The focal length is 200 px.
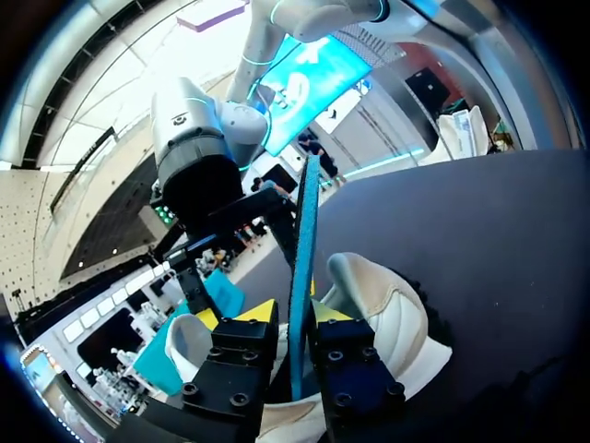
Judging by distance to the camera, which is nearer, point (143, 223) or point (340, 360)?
point (340, 360)

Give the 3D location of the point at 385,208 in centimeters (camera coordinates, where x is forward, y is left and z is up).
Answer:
(39.7, -20.5, 4.0)

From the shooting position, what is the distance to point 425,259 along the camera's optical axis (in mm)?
200

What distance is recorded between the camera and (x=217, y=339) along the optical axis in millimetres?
69

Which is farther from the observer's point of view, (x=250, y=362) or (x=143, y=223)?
(x=143, y=223)

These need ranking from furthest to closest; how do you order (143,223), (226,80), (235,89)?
(143,223), (226,80), (235,89)

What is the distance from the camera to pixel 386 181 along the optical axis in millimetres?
519

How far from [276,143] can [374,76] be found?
111.2 centimetres

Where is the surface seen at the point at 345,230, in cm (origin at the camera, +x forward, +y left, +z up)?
(48.1, -13.1, -1.0)

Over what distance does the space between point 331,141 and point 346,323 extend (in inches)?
196.37

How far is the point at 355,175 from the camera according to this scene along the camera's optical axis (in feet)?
14.98

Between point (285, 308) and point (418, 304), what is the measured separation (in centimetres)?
32.0

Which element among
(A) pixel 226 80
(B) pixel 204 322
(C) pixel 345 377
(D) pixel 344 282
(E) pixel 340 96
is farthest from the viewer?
(A) pixel 226 80

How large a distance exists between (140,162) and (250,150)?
6.22 meters

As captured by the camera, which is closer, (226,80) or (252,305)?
(252,305)

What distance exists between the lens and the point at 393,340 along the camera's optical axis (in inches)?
3.27

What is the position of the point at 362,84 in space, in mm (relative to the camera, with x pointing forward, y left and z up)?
(2249, -1053, 2148)

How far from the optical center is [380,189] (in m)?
0.51

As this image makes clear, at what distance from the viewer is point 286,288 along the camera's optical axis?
46.2 cm

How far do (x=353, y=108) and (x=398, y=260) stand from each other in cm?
380.2

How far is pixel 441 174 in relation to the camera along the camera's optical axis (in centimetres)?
30.0

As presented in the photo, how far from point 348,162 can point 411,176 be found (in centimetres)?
461.2

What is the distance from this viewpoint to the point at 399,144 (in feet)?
9.62
